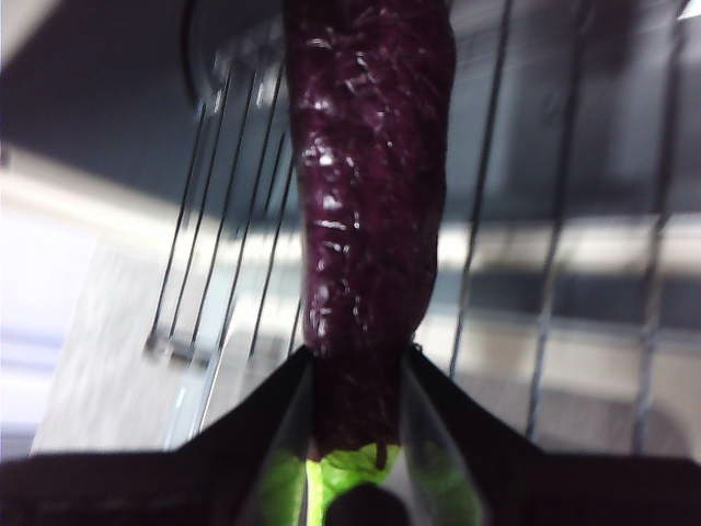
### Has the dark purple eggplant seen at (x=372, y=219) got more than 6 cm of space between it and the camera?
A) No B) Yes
B)

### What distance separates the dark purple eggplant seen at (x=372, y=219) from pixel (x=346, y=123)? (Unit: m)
0.021 m

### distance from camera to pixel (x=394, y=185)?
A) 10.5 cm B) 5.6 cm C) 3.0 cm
A)

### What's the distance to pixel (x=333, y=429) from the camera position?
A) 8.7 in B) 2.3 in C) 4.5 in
C)

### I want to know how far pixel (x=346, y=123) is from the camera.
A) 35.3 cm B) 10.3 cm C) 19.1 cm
B)

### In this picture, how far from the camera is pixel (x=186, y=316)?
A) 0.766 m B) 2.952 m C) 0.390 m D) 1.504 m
C)

